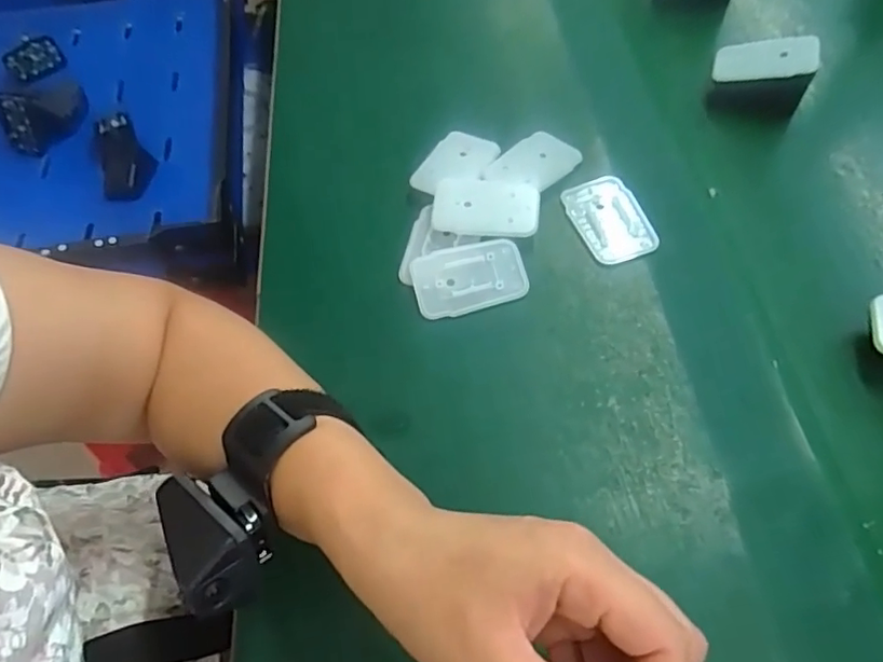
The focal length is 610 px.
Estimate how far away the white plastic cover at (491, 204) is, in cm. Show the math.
Endpoints: (432, 205), (539, 213)
True span ~ 7.1 cm
Apparent span = sqrt((539 - 432)**2 + (213 - 205)**2) = 107 px
Depth = focal length * true span / apparent span = 610 * 7.1 / 107 = 40.5 cm
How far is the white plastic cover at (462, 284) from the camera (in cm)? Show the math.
Endpoints: (413, 291), (522, 261)
True span ~ 7.1 cm
Apparent span = sqrt((522 - 413)**2 + (291 - 261)**2) = 113 px
Depth = focal length * true span / apparent span = 610 * 7.1 / 113 = 38.3 cm
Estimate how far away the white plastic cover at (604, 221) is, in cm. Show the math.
Endpoints: (587, 182), (633, 259)
True span ~ 6.0 cm
Apparent span = sqrt((633 - 587)**2 + (259 - 182)**2) = 90 px
Depth = focal length * true span / apparent span = 610 * 6.0 / 90 = 40.7 cm
